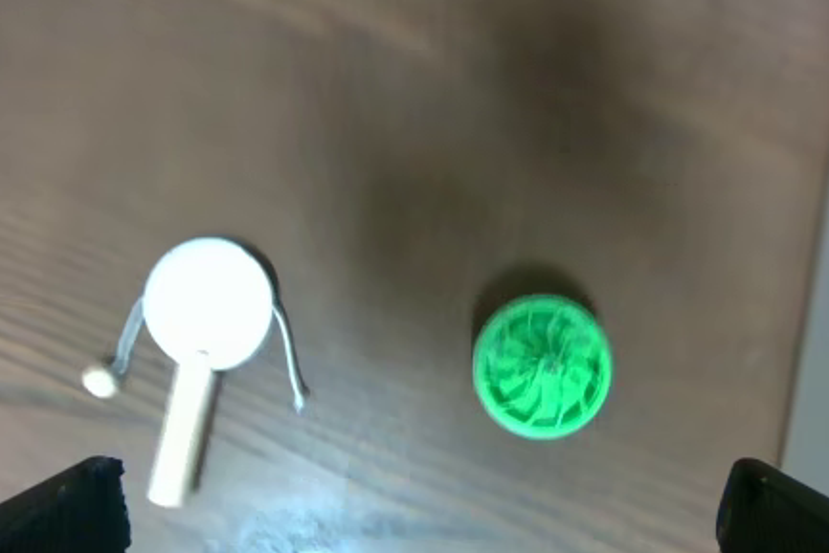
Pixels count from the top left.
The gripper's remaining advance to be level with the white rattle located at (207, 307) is 145 mm.
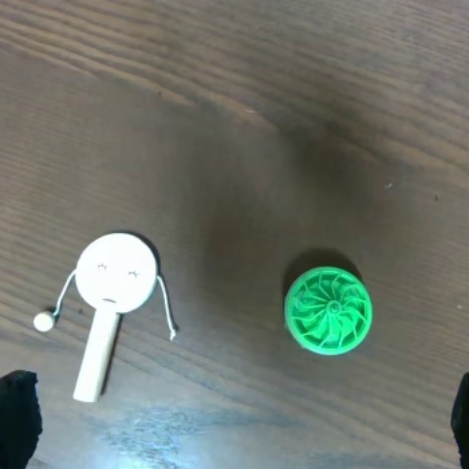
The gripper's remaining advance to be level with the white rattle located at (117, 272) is 165 mm.
